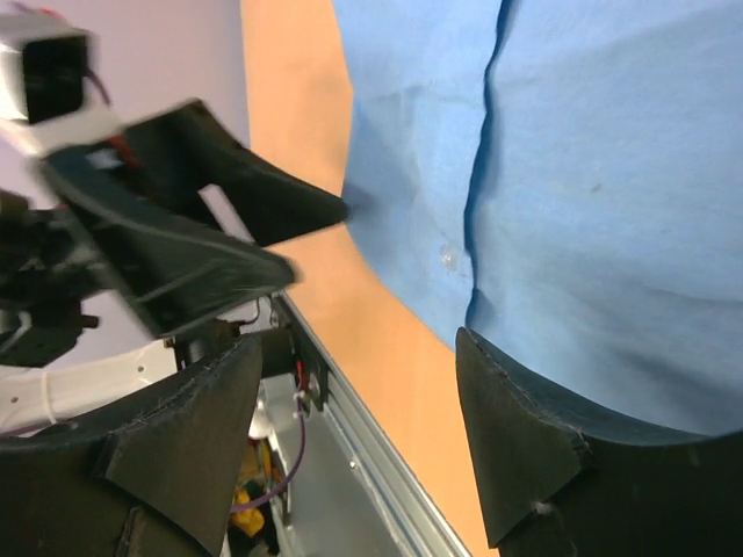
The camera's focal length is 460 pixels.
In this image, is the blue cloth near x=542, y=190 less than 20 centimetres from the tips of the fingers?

yes

